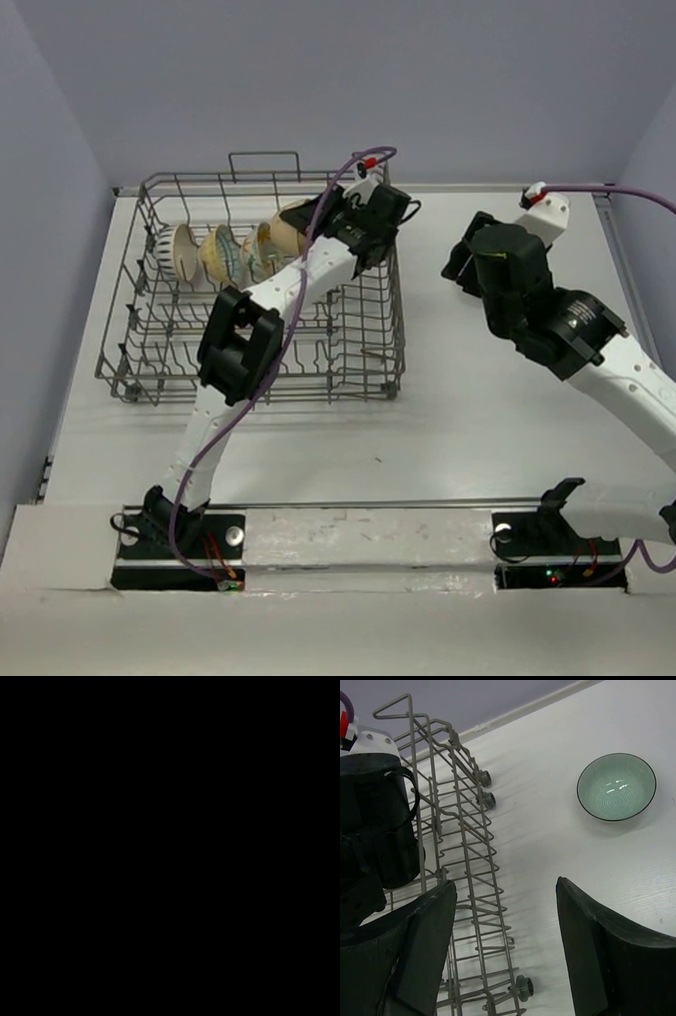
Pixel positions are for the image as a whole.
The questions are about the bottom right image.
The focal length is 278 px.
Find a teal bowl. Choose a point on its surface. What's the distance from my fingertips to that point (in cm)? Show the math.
Where the fingertips would meet: at (506, 885), depth ≈ 14.9 cm
Teal bowl: at (617, 786), depth ≈ 45.4 cm
Ahead = object depth − fingertip depth = 45.4 − 14.9 = 30.5 cm
Right of the fingertips ≈ 17.3 cm
Down from the fingertips ≈ -12.3 cm
Distance = √(ahead² + right² + down²) = √(30.5² + 17.3² + (-12.3)²) = 37.2 cm
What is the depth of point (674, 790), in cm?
43.2
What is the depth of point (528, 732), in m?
0.560
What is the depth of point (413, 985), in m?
0.087
